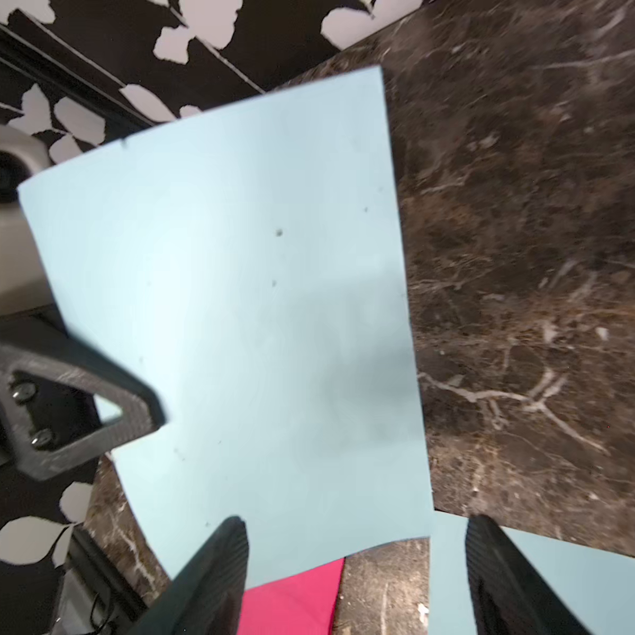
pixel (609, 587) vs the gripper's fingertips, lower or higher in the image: lower
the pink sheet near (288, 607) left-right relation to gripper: left
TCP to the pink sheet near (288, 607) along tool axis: 13 cm
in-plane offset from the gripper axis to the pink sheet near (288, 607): 6 cm to the left, 28 cm down
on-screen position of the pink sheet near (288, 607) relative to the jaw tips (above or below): below
